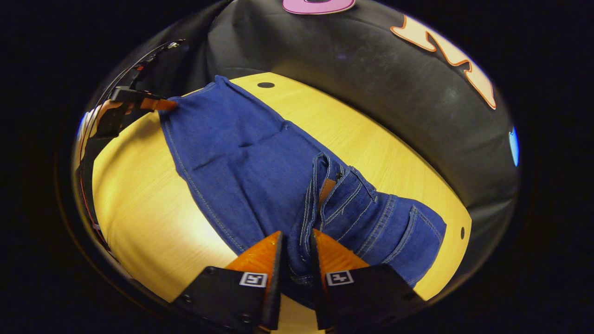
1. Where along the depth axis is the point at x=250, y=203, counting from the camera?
roughly 0.164 metres
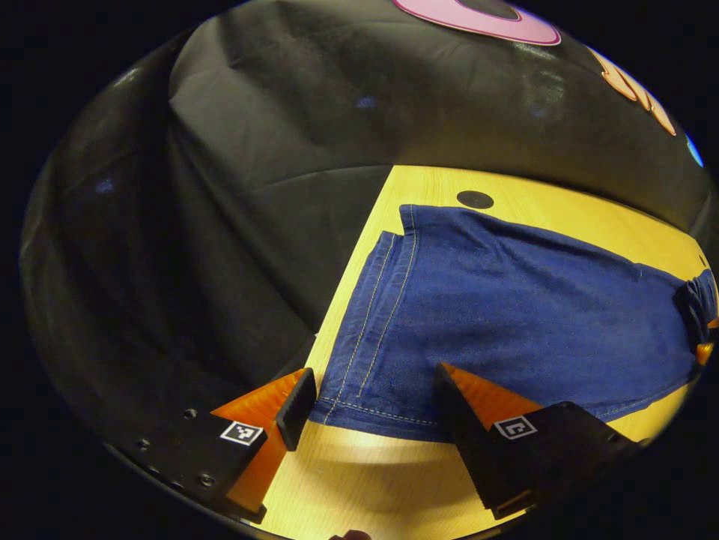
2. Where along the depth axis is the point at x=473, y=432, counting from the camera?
roughly 0.067 metres
